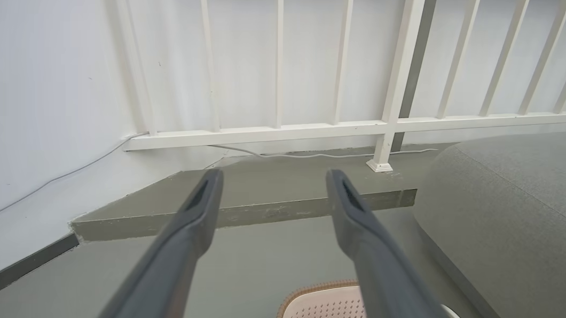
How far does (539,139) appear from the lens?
22.49 inches

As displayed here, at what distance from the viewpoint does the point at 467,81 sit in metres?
1.060

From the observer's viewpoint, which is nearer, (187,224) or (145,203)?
(187,224)

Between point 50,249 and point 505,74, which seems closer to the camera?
point 50,249

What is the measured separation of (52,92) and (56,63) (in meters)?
0.068

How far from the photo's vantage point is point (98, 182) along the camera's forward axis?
717 millimetres

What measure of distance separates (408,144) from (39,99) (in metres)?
1.305

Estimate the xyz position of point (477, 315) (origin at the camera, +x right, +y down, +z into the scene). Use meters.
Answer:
(0.415, 0.335, 0.557)

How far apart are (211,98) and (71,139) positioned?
38.3 centimetres

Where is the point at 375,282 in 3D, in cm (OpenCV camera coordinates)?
(2.4, 3.2, 6.8)

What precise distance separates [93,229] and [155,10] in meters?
0.655

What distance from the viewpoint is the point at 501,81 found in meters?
0.960

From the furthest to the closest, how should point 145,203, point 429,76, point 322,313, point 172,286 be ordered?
point 429,76
point 145,203
point 322,313
point 172,286

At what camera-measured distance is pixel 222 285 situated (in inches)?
24.25

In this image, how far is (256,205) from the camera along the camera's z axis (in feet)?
2.582

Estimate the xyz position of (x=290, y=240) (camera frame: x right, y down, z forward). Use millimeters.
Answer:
(23, 237, 759)

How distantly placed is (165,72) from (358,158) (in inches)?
30.73

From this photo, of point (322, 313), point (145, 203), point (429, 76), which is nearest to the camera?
point (322, 313)

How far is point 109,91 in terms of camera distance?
673 millimetres

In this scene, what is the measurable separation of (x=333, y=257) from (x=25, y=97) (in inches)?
32.82

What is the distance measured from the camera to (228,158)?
107.2cm

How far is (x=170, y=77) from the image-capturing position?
815 mm

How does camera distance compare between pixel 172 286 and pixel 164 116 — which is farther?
pixel 164 116
